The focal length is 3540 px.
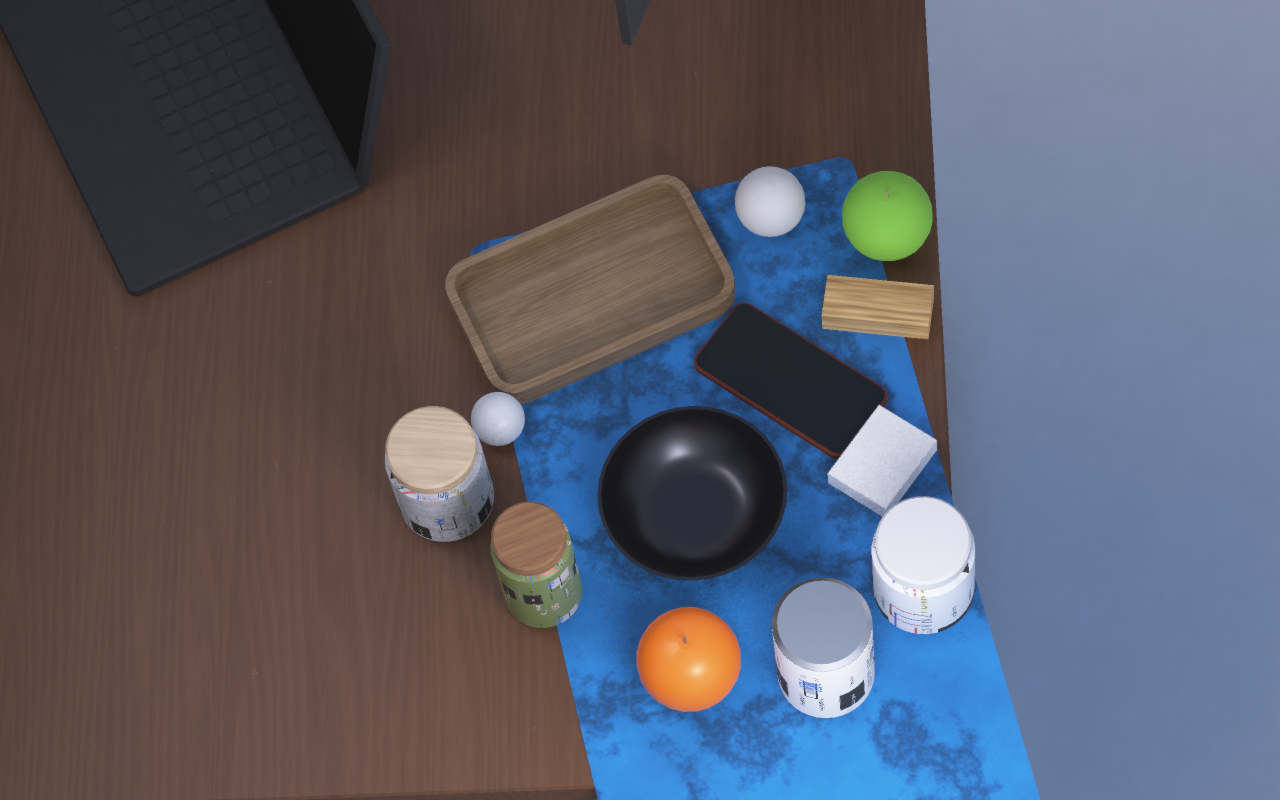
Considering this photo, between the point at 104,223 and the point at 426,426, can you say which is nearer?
the point at 426,426

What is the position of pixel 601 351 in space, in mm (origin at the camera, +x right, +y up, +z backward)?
(-31, 39, -2807)

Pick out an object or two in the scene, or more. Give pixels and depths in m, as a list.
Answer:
- box (882, 461): 2.750 m
- block (877, 307): 2.804 m

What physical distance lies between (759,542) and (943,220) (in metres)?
1.034

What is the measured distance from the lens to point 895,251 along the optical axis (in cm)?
280.5

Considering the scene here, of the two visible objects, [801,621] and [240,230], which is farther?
[240,230]

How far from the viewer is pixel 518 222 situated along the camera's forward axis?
2.888 meters

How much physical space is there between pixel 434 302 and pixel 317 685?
1.108 ft

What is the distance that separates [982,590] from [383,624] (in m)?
0.934

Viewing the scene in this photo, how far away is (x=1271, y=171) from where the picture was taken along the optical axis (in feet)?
12.079

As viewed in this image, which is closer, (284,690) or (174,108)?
(284,690)

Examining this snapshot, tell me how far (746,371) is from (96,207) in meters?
0.559

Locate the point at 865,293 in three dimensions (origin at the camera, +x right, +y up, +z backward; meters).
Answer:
(0.179, 0.085, -2.810)

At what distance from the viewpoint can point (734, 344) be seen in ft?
9.240

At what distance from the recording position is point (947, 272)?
3.662 metres

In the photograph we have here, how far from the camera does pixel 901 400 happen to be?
9.165ft

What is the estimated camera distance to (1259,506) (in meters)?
3.526

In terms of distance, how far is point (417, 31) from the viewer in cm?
297.2
